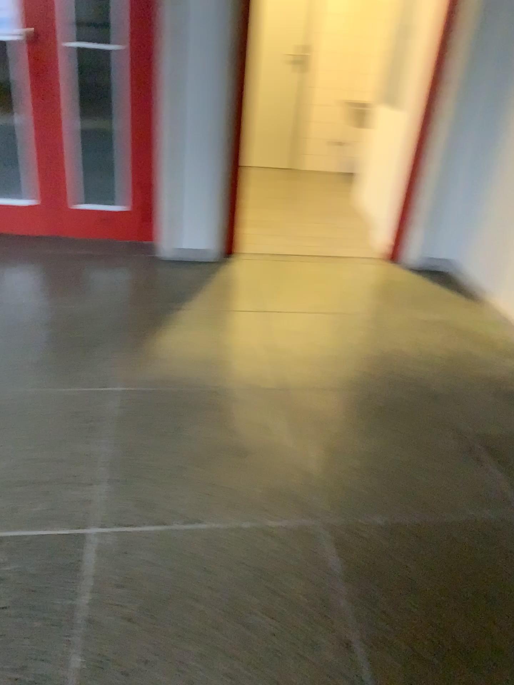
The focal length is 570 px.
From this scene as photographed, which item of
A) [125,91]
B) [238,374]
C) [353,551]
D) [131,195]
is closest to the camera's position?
[353,551]

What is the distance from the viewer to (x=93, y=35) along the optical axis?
3.02m

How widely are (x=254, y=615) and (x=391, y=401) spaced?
1132 millimetres

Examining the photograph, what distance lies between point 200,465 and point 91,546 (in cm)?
44

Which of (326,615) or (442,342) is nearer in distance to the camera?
(326,615)

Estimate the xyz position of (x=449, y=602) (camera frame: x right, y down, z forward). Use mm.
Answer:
(517, 713, 1515)

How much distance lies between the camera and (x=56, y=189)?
11.0ft

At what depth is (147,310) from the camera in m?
2.79

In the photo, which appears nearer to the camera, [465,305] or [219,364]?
[219,364]

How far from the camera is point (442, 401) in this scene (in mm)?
2342

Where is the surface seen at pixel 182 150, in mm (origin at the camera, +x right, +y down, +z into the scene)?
(-402, -1007, 3084)

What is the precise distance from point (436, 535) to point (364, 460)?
355 mm

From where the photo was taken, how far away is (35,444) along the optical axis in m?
1.89

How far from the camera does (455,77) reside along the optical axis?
310 centimetres

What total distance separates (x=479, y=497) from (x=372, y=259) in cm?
209

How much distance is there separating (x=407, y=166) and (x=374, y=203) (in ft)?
2.36

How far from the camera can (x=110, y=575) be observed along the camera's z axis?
149cm

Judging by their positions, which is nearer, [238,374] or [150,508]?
[150,508]

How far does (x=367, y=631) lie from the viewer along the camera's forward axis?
1.42 m

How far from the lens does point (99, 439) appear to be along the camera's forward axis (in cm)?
195

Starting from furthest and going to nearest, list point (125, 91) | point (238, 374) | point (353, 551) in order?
point (125, 91), point (238, 374), point (353, 551)

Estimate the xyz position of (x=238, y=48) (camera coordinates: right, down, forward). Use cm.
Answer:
(-9, -146, 288)

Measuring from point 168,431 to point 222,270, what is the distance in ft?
4.90
